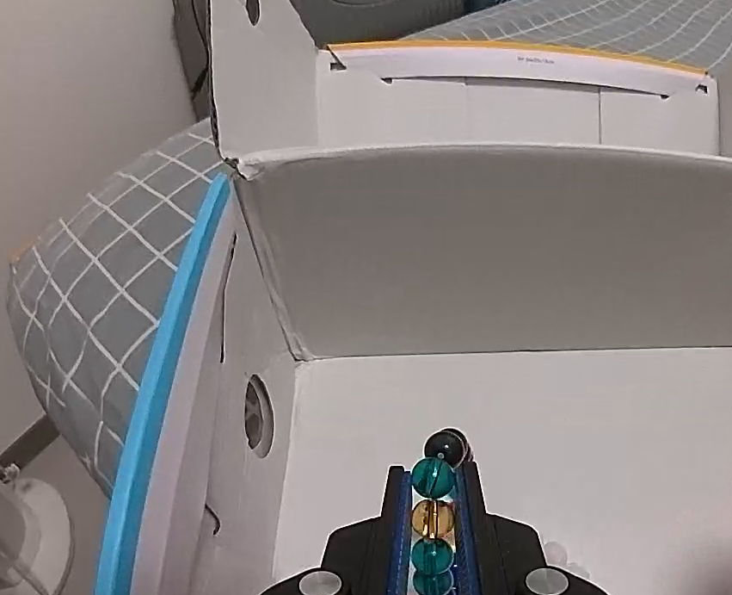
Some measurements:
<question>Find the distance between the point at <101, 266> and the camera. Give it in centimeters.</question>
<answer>It's roughly 35.6 centimeters from the lens.</answer>
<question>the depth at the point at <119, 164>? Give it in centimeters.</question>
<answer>Looks like 82.8 centimeters.</answer>
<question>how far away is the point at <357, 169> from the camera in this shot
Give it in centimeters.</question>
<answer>Maybe 18.9 centimeters.</answer>
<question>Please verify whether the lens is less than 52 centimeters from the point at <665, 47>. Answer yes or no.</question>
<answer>no</answer>
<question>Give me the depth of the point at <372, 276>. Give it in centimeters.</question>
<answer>It's roughly 22.8 centimeters from the lens.</answer>
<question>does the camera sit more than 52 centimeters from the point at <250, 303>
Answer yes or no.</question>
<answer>no</answer>
